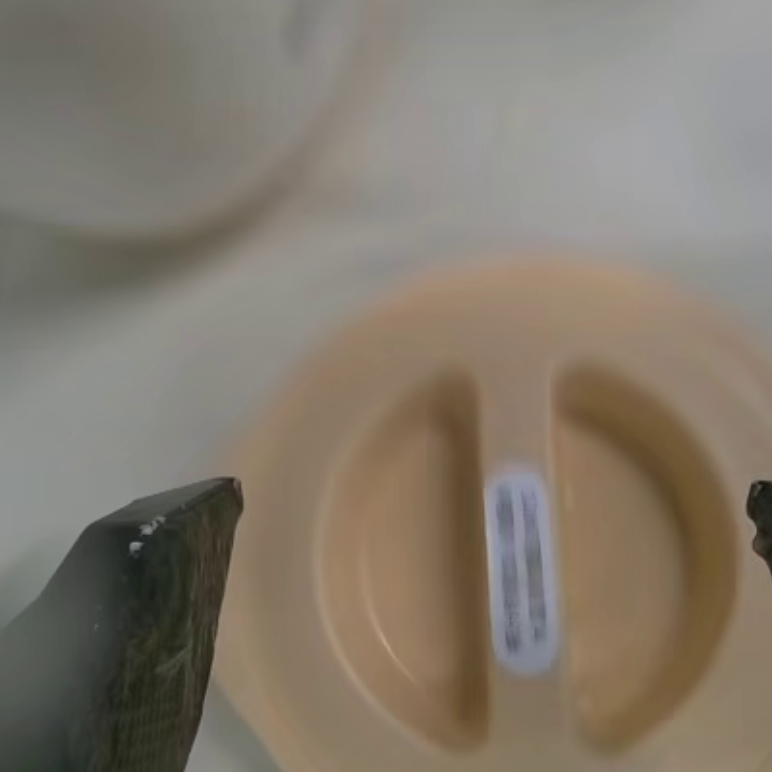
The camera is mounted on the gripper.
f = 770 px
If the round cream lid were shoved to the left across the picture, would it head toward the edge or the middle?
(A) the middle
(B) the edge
A

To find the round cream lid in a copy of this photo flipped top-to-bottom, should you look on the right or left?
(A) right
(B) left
A

